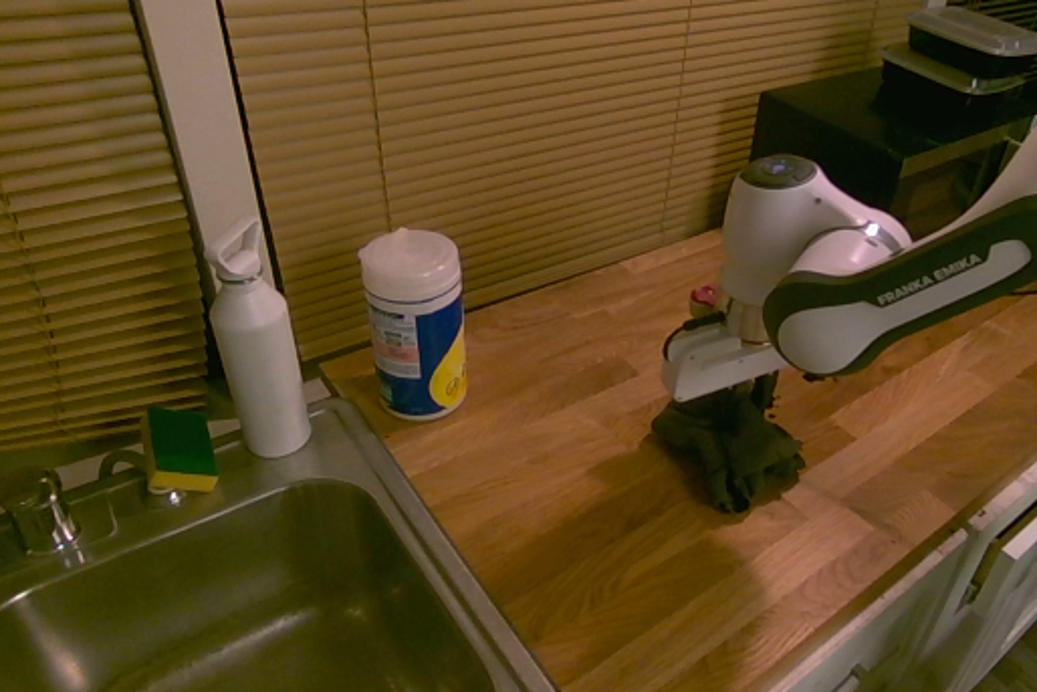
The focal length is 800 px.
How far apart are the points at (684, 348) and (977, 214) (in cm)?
32.5
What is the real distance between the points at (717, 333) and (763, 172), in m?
0.18
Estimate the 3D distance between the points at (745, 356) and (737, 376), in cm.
2.8
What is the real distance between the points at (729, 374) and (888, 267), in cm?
28.2
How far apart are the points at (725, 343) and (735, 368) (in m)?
0.04
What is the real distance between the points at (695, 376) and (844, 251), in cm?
22.4
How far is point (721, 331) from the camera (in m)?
0.82
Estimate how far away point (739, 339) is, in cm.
82.8
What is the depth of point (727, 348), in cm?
82.9
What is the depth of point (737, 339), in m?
0.83
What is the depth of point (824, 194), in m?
0.71
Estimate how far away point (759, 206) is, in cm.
71.9
